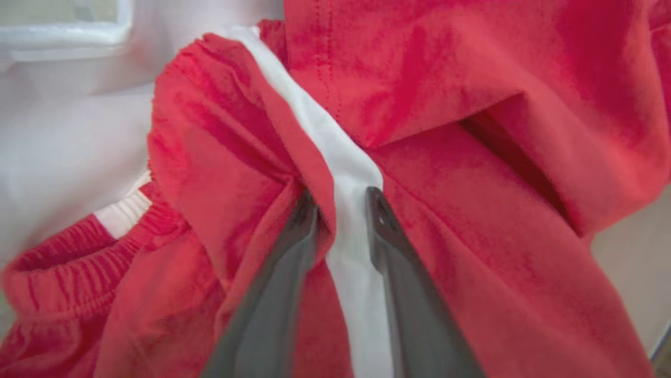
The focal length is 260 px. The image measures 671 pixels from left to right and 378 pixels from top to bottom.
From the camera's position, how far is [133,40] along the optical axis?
0.086 m

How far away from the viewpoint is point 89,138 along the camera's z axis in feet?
0.296

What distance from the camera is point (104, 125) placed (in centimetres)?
9.3

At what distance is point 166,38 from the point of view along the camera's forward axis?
9.4cm

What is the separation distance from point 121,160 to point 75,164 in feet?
0.052

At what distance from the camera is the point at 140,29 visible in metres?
0.086

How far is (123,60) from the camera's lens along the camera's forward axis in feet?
0.286

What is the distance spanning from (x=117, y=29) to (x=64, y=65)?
2.0 cm

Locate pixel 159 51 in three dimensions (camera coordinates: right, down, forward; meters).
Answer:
(-0.067, -0.050, 0.095)

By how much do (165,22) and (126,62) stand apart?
0.066 feet

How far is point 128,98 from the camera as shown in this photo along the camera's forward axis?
9.6 cm

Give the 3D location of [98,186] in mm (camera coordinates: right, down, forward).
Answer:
(-96, 2, 100)

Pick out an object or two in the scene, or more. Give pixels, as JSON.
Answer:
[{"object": "red clothing", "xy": [445, 79]}]

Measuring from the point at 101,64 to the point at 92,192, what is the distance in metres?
0.051

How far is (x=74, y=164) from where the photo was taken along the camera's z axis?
0.292ft
